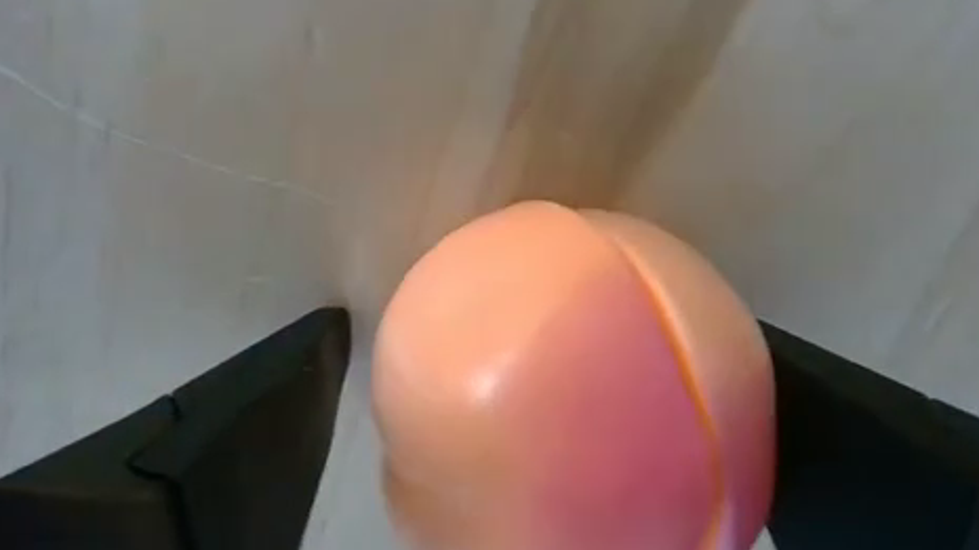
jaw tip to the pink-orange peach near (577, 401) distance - 37 mm.
